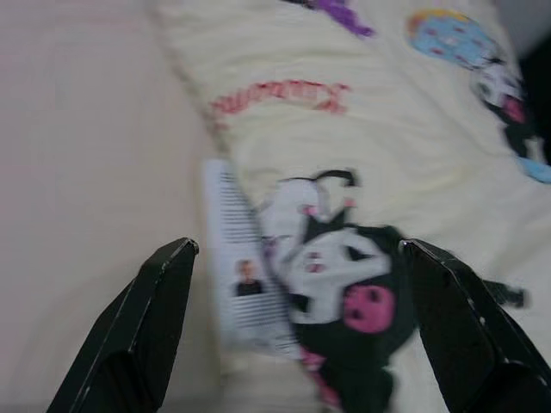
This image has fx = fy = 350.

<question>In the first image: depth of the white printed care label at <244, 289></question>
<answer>32.4cm.</answer>
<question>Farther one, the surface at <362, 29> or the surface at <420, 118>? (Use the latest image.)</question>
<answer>The surface at <362, 29>.</answer>
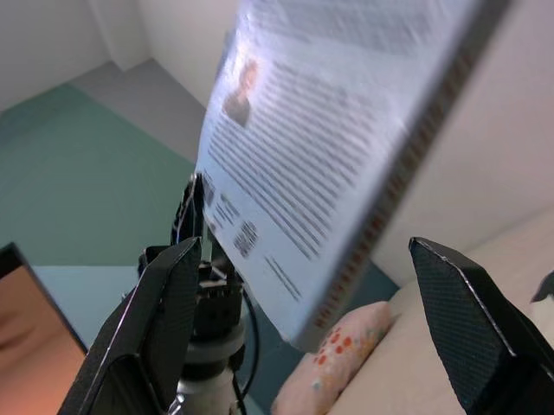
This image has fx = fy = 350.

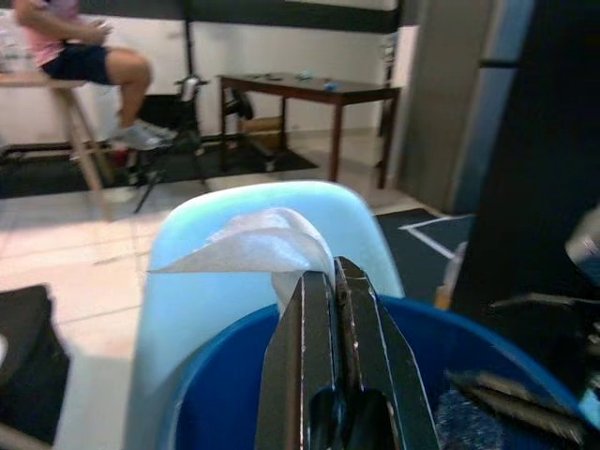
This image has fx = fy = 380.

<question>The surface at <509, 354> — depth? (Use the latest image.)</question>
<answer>31.6cm.</answer>
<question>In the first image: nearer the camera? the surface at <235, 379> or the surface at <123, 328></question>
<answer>The surface at <123, 328>.</answer>
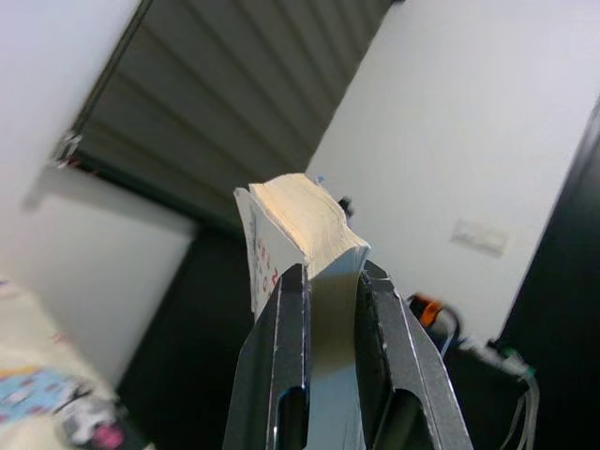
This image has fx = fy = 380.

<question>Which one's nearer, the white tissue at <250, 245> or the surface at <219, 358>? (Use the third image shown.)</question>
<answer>The white tissue at <250, 245>.</answer>
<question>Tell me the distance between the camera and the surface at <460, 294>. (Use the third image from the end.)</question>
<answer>8.2cm.</answer>
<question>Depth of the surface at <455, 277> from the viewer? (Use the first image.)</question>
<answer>8.4cm.</answer>
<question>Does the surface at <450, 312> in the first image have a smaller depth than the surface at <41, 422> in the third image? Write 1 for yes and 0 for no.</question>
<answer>1</answer>
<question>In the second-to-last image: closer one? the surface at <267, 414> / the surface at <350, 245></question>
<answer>The surface at <267, 414>.</answer>
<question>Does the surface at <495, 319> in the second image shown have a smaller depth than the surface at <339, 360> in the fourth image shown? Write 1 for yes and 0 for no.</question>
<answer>1</answer>
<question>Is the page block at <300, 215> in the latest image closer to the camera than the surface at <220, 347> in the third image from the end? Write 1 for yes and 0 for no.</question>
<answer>1</answer>
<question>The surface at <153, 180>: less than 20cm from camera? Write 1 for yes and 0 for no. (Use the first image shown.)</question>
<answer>0</answer>
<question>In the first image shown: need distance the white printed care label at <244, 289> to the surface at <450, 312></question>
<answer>25.6cm.</answer>
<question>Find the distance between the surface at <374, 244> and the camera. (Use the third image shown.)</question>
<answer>48.3cm.</answer>
